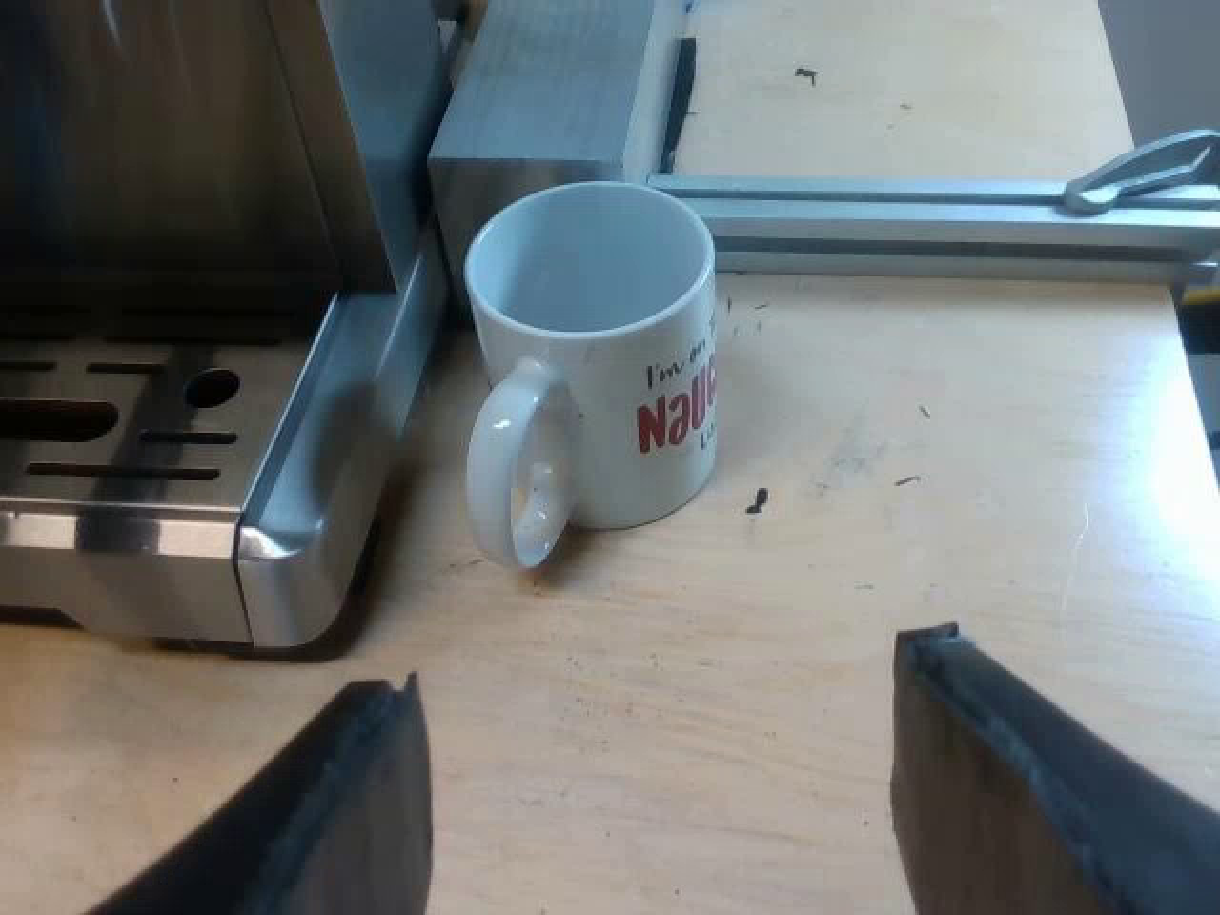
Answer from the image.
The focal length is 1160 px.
(1) position of the metal clamp lever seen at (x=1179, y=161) wrt camera, x right, y down, z forward, units inches?
Solution: (8.8, -5.1, 18.8)
(2) With the camera at the origin and axes x right, y down, z forward, what are the coordinates of the white mug in inches?
Solution: (-0.5, -2.9, 16.7)
